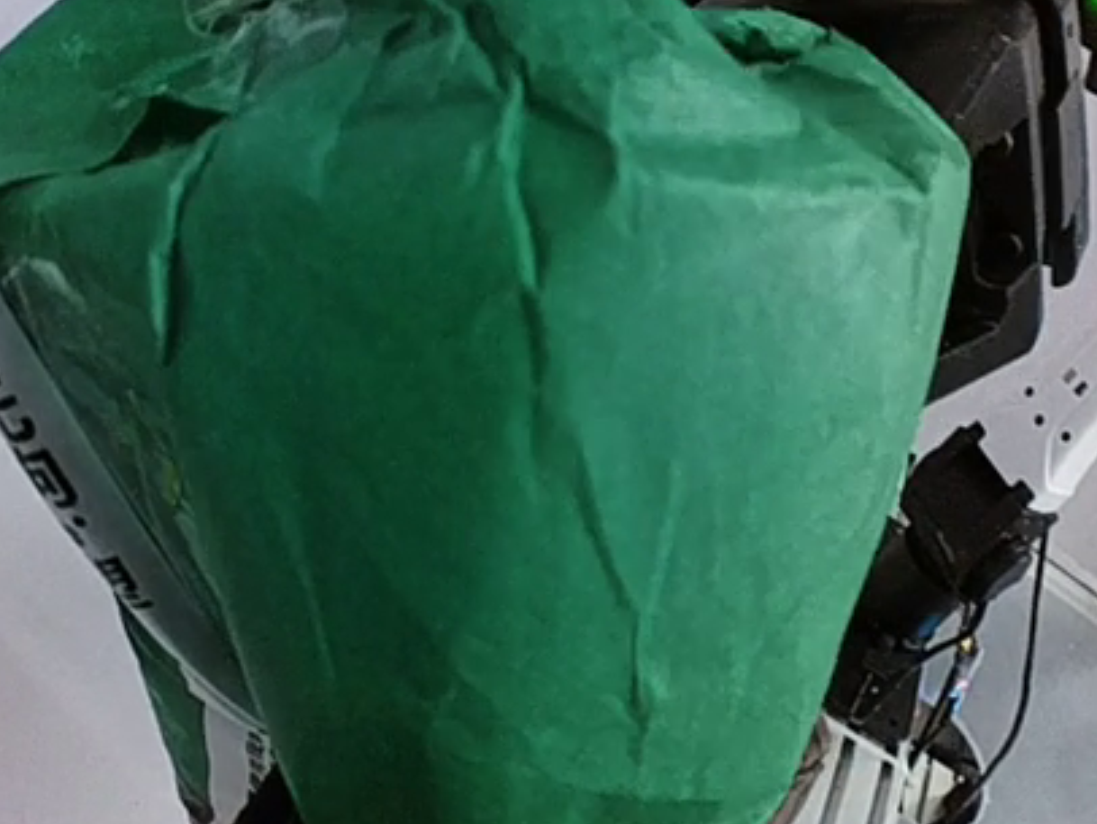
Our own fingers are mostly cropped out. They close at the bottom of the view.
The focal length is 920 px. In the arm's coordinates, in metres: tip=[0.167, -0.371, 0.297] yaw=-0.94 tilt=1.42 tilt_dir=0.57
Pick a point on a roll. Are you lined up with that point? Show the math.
Roll: at (509, 420)
Where the gripper would land if lowered vertically: (480, 794)
Gap right in the image ≈ -0.023 m (measured parallel to the ground, though from here the point appears right of the landing spot)
Gap up in the image ≈ -0.011 m (measured parallel to the ground, though from here the point appears above the landing spot)
Image right, in the arm's axes = (cos(yaw), sin(yaw)) = (cos(-0.94), sin(-0.94)) = (0.590, -0.808)
Image up, in the arm's axes = (-sin(yaw), cos(yaw)) = (0.808, 0.590)
Move = gap right * image right + gap up * image up = -0.023 * (0.590, -0.808) + (-0.011) * (0.808, 0.590) = (-0.022, 0.012) m
New position = tip + move = (0.167, -0.371) + (-0.022, 0.012) = (0.145, -0.359) m
Length of the move = sqrt((-0.022)^2 + 0.012^2) = 0.025 m
Lined up (within 0.02 m)? 0.025 >= 0.02, so no
